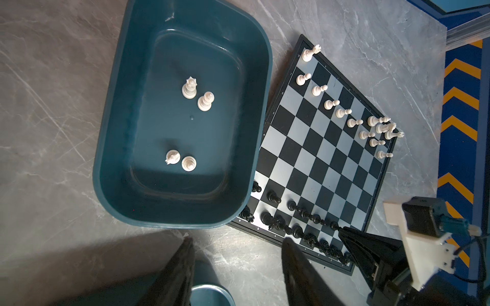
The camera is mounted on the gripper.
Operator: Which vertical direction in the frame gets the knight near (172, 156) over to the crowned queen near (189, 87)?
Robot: up
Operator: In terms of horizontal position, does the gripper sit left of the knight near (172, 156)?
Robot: No.
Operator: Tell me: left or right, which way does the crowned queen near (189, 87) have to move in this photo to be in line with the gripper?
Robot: right
